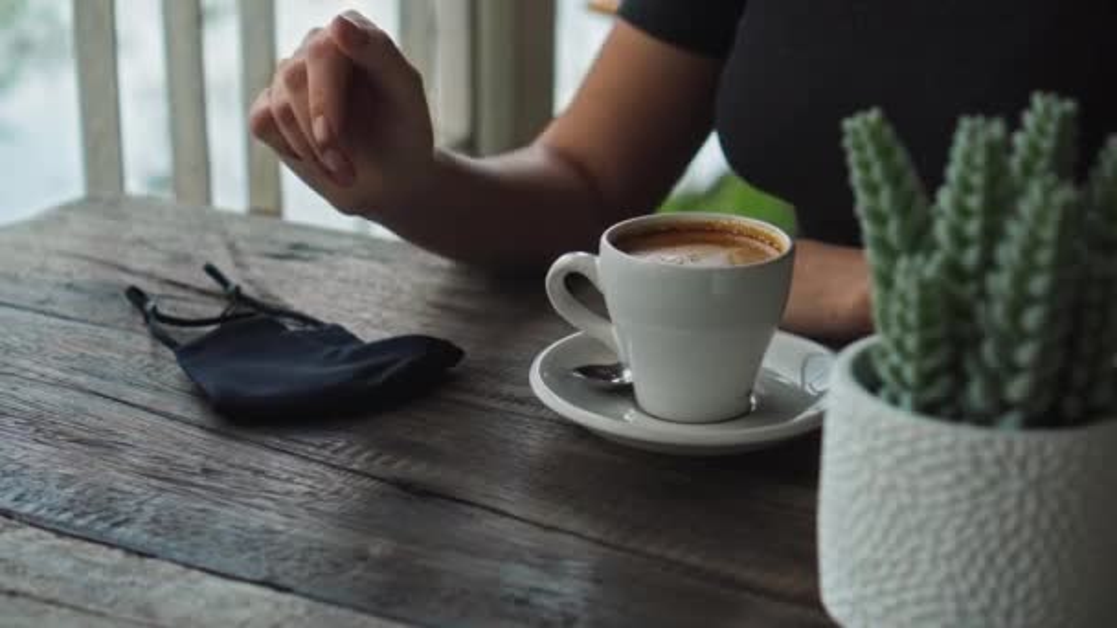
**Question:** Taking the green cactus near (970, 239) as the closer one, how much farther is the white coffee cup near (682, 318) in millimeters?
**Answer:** 235 millimeters

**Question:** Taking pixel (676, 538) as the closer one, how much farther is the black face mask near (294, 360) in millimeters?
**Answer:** 188 millimeters

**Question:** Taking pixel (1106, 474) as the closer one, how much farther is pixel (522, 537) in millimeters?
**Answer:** 147 millimeters

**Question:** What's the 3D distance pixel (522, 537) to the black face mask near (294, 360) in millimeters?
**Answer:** 240 millimeters

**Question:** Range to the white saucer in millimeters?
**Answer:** 1136 millimeters

